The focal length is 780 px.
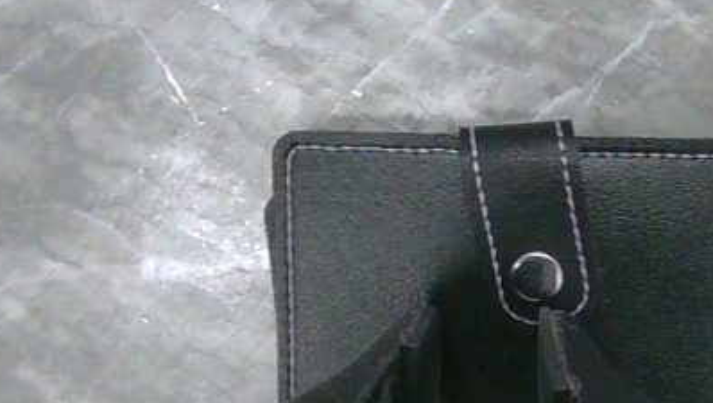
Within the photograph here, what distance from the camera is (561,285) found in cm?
14.5

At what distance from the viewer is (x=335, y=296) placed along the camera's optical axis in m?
0.157

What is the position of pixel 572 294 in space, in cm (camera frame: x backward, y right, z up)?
(-14.5, 4.1, -1.8)

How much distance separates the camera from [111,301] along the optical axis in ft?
0.589

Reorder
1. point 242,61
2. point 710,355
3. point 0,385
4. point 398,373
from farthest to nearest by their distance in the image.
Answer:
point 0,385 → point 242,61 → point 710,355 → point 398,373

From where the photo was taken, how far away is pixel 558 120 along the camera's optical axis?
15.1cm

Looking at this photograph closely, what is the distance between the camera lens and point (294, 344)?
16.1cm

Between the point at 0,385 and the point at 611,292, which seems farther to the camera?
the point at 0,385

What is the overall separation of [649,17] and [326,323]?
0.290 ft

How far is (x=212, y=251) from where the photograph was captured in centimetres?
17.3

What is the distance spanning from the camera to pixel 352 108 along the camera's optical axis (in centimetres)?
16.2

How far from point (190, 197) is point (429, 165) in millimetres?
52

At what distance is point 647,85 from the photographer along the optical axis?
0.491ft

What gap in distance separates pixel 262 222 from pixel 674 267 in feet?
0.280

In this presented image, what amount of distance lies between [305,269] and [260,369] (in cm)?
3.1

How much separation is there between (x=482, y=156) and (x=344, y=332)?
0.146 feet

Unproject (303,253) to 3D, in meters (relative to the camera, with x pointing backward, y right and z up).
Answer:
(-0.158, -0.010, -0.010)

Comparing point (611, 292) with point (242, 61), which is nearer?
point (611, 292)

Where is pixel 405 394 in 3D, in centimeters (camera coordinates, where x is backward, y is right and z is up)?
(-11.6, 0.7, -2.9)

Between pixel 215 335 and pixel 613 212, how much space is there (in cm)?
9.0

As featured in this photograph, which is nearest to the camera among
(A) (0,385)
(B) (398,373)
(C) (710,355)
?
(B) (398,373)

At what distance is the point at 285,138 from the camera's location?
16.0 cm
